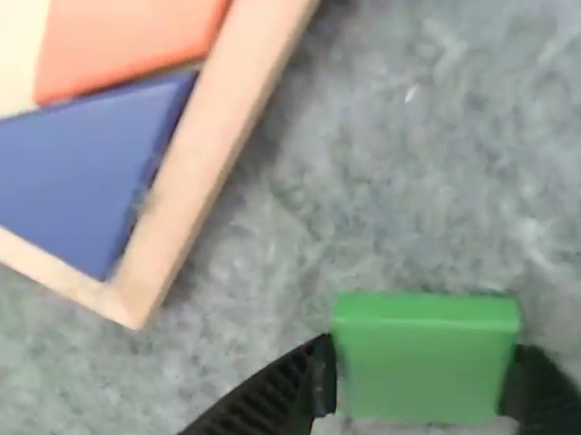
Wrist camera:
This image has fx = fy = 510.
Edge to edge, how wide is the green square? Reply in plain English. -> Looks like 0.039m.
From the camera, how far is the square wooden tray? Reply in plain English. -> 0.090m, roughly.
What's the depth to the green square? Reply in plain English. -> Roughly 0.120m from the viewpoint.
